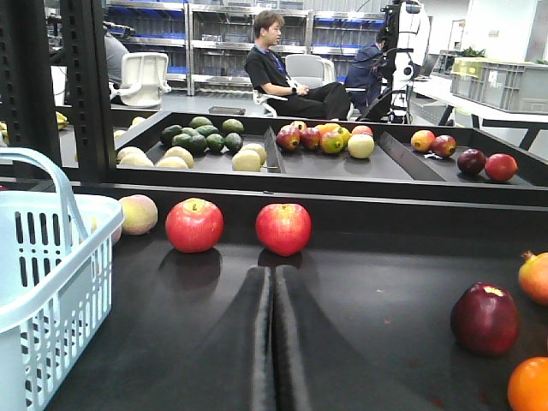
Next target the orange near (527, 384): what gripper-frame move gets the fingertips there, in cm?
right: 25.3 cm, then down: 25.4 cm, then forward: 21.6 cm
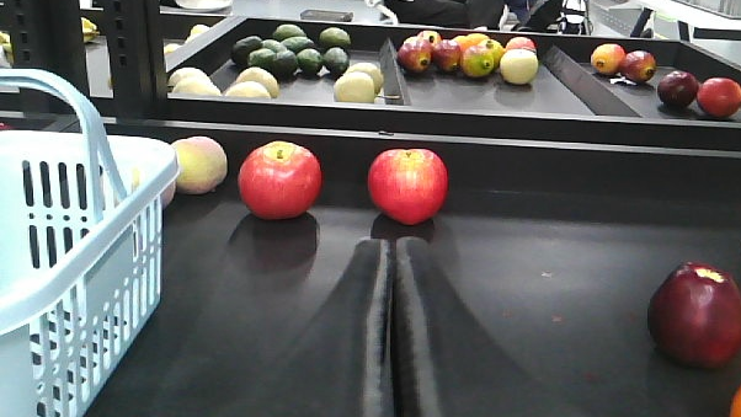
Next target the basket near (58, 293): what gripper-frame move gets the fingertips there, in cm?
left: 18.9 cm, then down: 14.3 cm, then forward: 19.7 cm
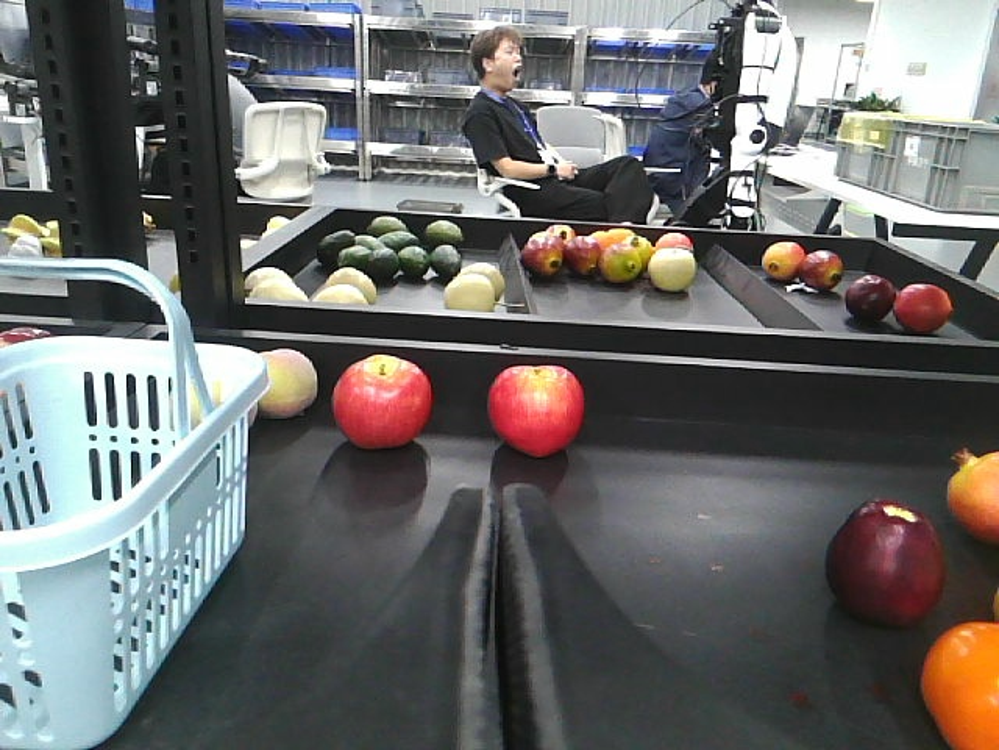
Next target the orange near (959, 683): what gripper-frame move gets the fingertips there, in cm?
right: 26.4 cm, then down: 26.2 cm, then forward: 23.7 cm
